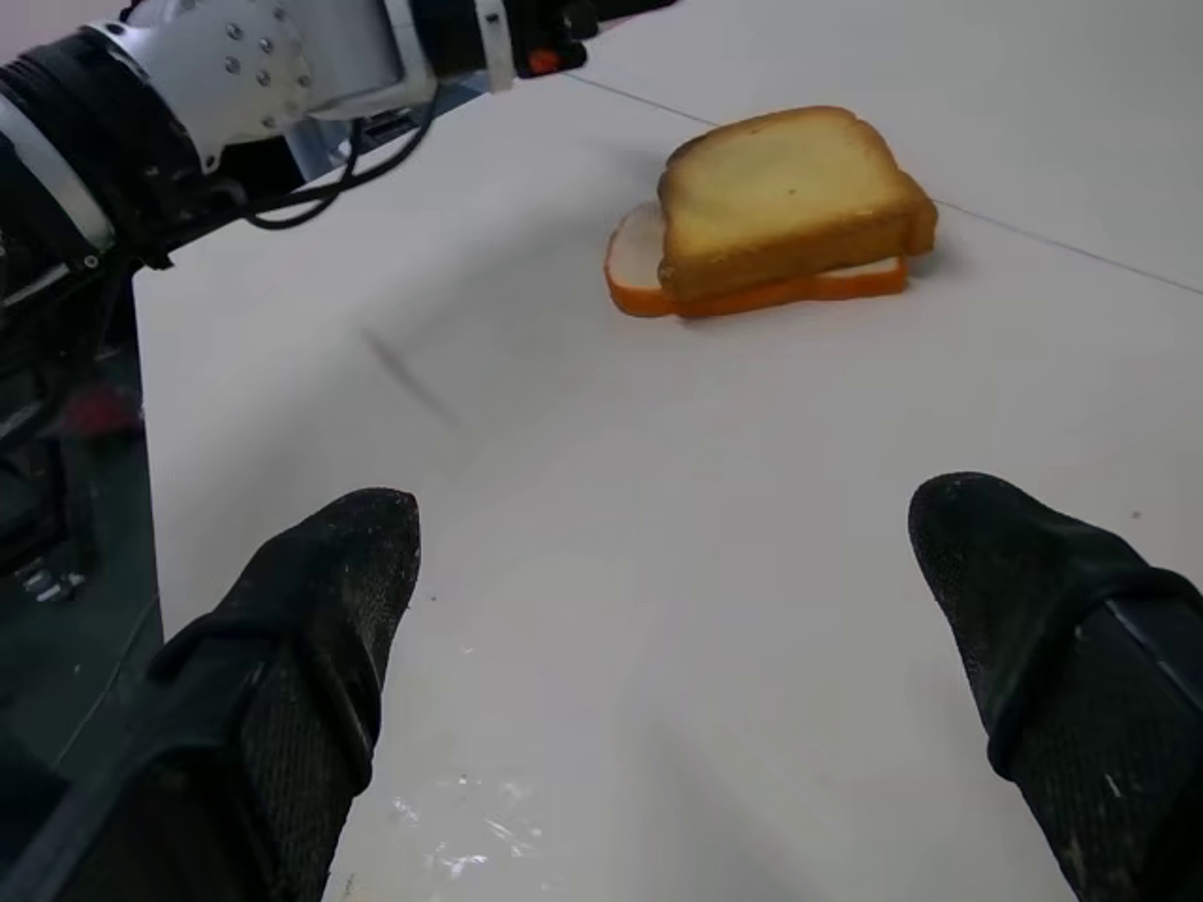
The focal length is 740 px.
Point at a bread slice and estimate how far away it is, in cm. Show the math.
Pixel: (796, 192)
Opposite edges: (667, 220), (903, 172)
Size in the image = √((903 − 667)² + (220 − 172)²) = 241 px
Real size ≈ 10.2 cm
Depth = focal length × real size ÷ size in the image = 740 × 10.2 ÷ 241 = 31.3 cm
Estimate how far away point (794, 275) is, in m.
0.316
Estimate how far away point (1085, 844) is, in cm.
6.7
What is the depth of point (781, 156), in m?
0.353
